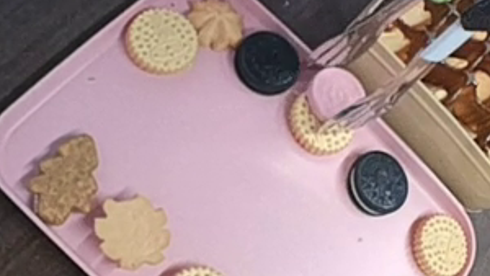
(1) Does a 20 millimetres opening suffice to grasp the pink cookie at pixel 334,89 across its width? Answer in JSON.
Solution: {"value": false}
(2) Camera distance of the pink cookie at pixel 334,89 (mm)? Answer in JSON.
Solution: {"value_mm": 376}
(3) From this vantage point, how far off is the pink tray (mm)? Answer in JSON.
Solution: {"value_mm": 350}
